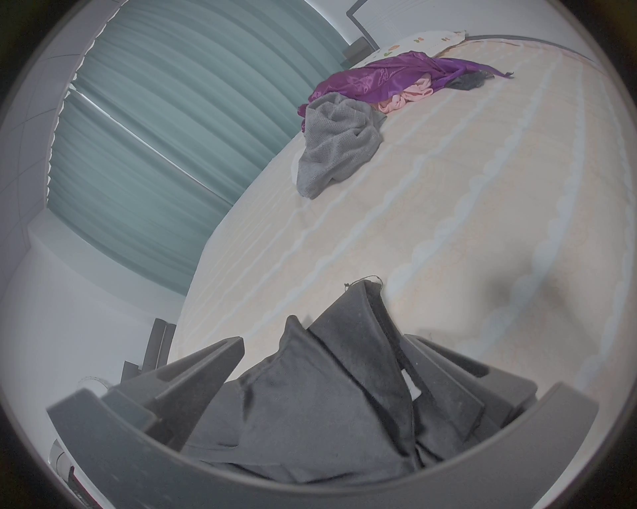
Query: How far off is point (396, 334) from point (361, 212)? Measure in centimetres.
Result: around 14.2 cm
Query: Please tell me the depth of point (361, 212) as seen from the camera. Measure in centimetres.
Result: around 20.2 cm
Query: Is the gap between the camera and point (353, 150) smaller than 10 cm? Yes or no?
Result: no
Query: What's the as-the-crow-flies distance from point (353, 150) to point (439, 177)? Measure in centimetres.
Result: around 13.5 cm
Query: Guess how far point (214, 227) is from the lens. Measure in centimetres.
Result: around 160.1 cm
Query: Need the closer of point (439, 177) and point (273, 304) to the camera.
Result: point (439, 177)
